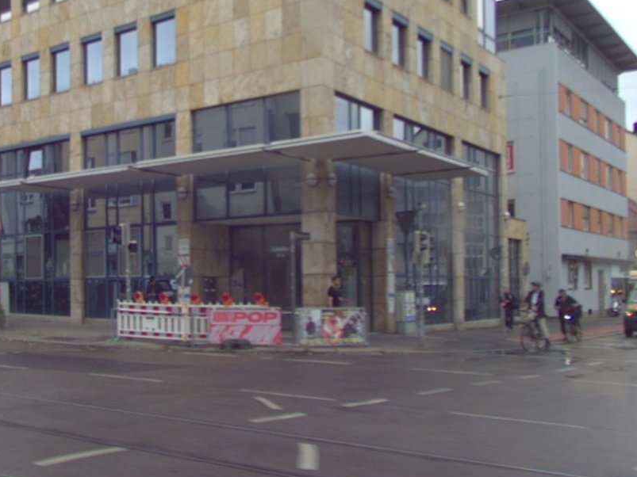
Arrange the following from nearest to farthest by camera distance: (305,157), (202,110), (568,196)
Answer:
(305,157)
(202,110)
(568,196)

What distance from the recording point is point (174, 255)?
25097mm

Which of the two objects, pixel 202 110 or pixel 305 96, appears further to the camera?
pixel 202 110

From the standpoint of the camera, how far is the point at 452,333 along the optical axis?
26.4 metres

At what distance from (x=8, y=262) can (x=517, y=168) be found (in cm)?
2914

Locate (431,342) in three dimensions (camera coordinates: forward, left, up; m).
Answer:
(22.17, -2.88, -2.70)

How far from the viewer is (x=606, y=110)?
5802cm

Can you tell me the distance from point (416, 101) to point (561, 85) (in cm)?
2209

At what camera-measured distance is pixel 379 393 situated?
34.5ft

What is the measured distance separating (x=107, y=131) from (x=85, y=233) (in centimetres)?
356

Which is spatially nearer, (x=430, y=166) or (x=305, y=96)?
(x=305, y=96)

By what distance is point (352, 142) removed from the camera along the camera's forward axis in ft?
70.2

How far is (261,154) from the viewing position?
22.5m

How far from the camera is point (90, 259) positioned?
26971 millimetres

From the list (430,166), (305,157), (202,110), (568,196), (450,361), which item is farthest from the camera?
(568,196)

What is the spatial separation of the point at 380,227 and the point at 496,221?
11.9 metres

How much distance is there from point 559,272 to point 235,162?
26.9m

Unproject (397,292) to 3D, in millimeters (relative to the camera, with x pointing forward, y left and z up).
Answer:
(26701, -2432, -1702)

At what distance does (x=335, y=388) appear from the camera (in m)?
10.7

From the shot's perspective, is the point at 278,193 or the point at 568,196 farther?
the point at 568,196

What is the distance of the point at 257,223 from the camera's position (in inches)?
1115

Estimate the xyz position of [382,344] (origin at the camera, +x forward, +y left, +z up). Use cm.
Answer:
(2066, -153, -259)

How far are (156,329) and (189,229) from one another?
16.2ft
